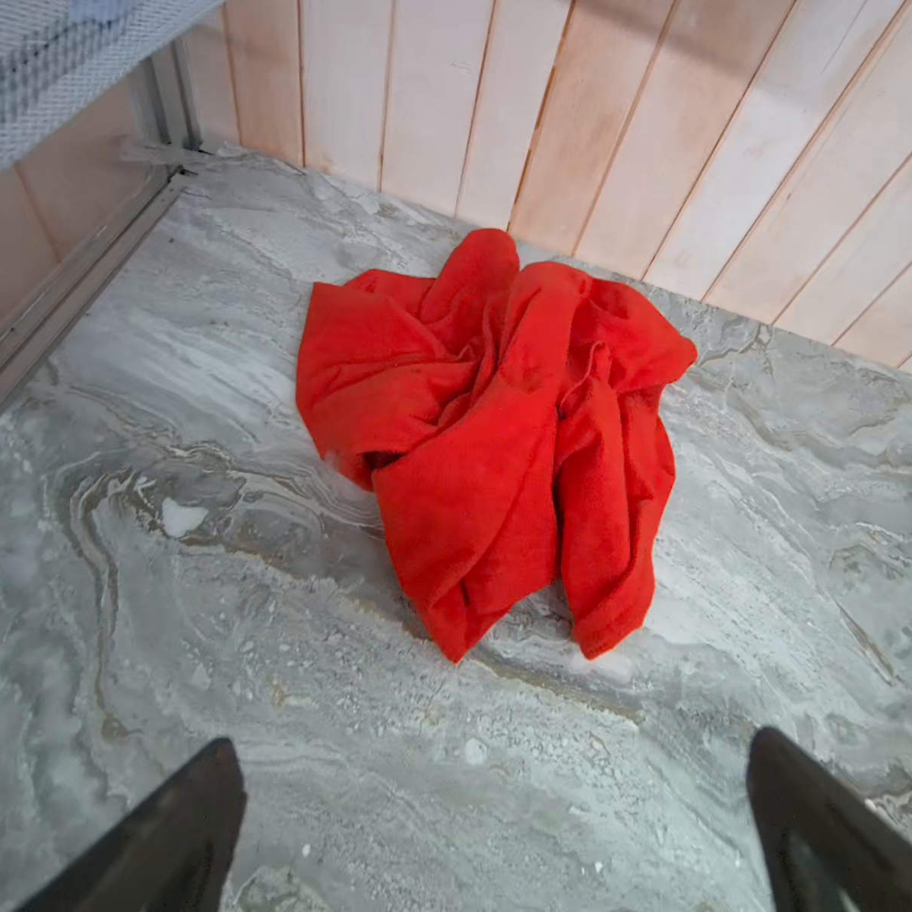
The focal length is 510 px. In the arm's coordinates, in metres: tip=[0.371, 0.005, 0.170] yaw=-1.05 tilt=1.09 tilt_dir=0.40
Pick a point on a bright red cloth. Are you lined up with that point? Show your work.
Bright red cloth: at (489, 441)
Going straight down, the gripper lands at: (404, 812)
Offset right in the image ~ 0.019 m
Offset up in the image ~ 0.132 m
Image right, in the arm's axes = (cos(yaw), sin(yaw)) = (cos(-1.05), sin(-1.05)) = (0.498, -0.867)
Image up, in the arm's axes = (-sin(yaw), cos(yaw)) = (0.867, 0.498)
Move = offset right * image right + offset up * image up = 0.019 * (0.498, -0.867) + 0.132 * (0.867, 0.498) = (0.124, 0.049) m
Target = tip + move = (0.371, 0.005) + (0.124, 0.049) = (0.495, 0.054) m
Length of the move = sqrt(0.124**2 + 0.049**2) = 0.133 m
Lined up (within 0.02 m)? 0.133 >= 0.02, so no
